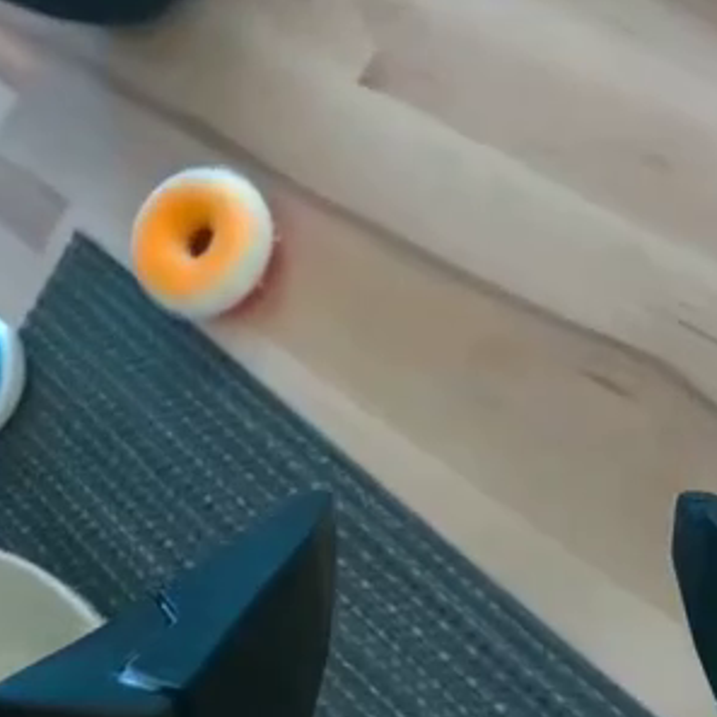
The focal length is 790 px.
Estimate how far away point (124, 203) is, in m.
0.289
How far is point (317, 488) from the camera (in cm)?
24.7
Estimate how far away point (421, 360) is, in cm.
24.2
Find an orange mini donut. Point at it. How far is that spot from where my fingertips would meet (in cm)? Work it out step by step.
Where the fingertips would meet: pixel (525, 540), depth ≈ 10.9 cm
Orange mini donut: pixel (201, 240), depth ≈ 25.5 cm
Ahead = object depth - fingertip depth = 25.5 - 10.9 = 14.6 cm
Right of the fingertips ≈ -9.1 cm
Down from the fingertips ≈ -7.2 cm
Distance = √(ahead² + right² + down²) = √(14.6² + (-9.1)² + (-7.2)²) = 18.6 cm
